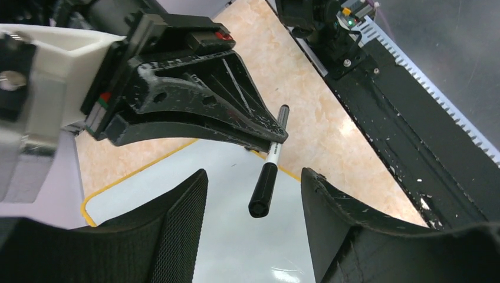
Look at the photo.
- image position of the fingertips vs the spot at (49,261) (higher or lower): higher
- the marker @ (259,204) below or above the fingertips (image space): below
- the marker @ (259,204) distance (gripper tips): 0.017 metres
